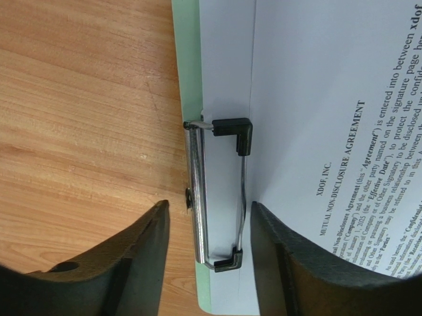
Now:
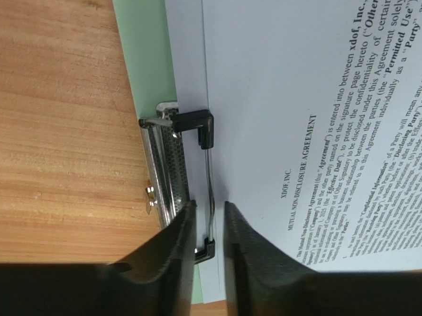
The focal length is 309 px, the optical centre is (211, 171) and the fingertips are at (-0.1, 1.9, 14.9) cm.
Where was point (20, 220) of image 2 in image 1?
[53, 191]
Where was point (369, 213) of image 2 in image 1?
[414, 232]
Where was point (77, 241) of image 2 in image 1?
[101, 221]
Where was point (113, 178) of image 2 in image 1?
[140, 161]
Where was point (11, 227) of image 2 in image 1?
[45, 197]
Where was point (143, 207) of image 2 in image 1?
[166, 196]
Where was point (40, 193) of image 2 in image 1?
[74, 167]
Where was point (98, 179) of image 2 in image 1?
[127, 160]
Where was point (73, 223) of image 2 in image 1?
[99, 202]
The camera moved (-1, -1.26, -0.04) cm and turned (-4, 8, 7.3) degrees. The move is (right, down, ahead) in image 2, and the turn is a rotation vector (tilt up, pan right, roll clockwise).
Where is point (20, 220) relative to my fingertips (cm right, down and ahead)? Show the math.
Same point in image 1: (53, 191)
Lens distortion: small
With the camera's turn undone = (53, 191) rotated by (4, -8, -7.3) degrees = (-2, 195)
Parallax in y = 195 - 220 = -25 px
Pixels from centre = 195 - 171 = 24 px
Depth = (focal length * move down - pixels from centre * move ahead) / parallax = (309 * (-1.26) - 24 * (-0.04)) / (-25) = (-389.34 - (-0.96)) / (-25) = -388.38 / (-25) = 15.5 cm
Right of the camera = (x - centre x) * depth / focal length = (20 - 211) * 15.5 / 309 = -9.6 cm
Down from the camera = (y - centre y) * depth / focal length = (220 - 171) * 15.5 / 309 = 2.5 cm
From the fingertips = (right, down, depth) - fingertips = (-9.6, 2.5, 15.5) - (-0.1, 1.9, 14.9) = (-9.5, 0.6, 0.6) cm
Would the fingertips close on that exact spot? no
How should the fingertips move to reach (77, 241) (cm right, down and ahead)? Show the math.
Same point in image 1: (101, 221)
Lens distortion: small
With the camera's turn undone = (101, 221) rotated by (4, -8, -7.3) degrees = (58, 218)
Parallax in y = 218 - 241 = -23 px
Pixels from centre = 218 - 171 = 47 px
Depth = (focal length * move down - pixels from centre * move ahead) / parallax = (309 * (-1.26) - 47 * (-0.04)) / (-23) = (-389.34 - (-1.88)) / (-23) = -387.46 / (-23) = 16.8 cm
Right of the camera = (x - centre x) * depth / focal length = (77 - 211) * 16.8 / 309 = -7.3 cm
Down from the camera = (y - centre y) * depth / focal length = (241 - 171) * 16.8 / 309 = 3.8 cm
From the fingertips = (right, down, depth) - fingertips = (-7.3, 3.8, 16.8) - (-0.1, 1.9, 14.9) = (-7.2, 1.9, 1.9) cm
Would the fingertips close on that exact spot? no
